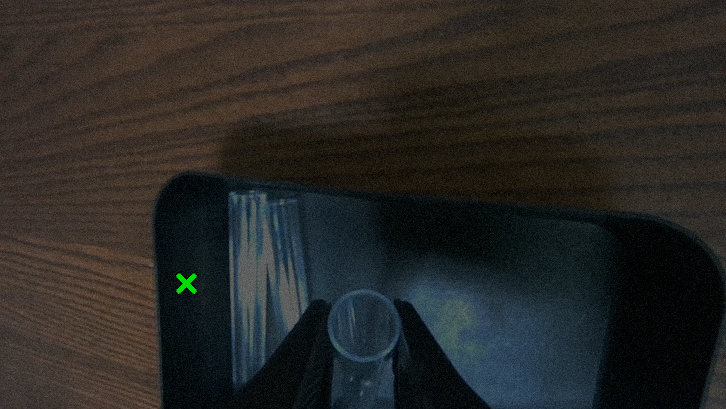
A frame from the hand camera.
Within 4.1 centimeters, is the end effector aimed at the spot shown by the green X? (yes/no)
no
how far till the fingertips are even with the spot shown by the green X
5 centimeters
